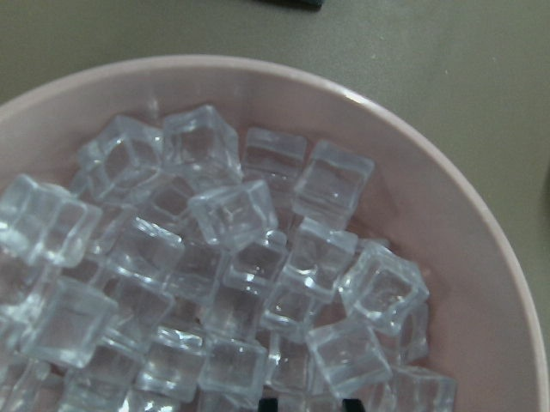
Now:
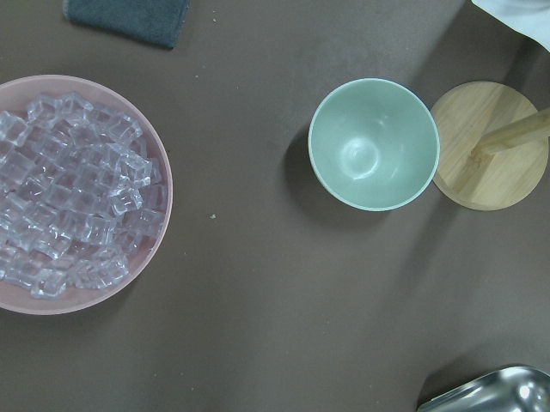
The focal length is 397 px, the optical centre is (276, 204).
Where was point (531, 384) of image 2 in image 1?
out of view
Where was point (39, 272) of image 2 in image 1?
out of view
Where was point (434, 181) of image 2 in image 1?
out of view
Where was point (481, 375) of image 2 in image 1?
out of view
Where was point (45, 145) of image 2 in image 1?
[130, 246]
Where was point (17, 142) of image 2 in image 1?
[63, 254]
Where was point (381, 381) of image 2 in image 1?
out of view
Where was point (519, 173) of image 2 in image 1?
out of view
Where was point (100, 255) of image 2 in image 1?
out of view
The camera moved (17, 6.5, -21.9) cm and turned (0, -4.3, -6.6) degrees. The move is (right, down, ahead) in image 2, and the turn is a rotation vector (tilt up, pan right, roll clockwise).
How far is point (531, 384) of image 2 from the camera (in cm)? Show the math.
Match in image 1: out of view, so can't triangulate
Estimated depth ≈ 42.0 cm
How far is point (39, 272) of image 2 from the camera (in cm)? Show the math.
Match in image 1: out of view, so can't triangulate
Estimated depth ≈ 35.4 cm
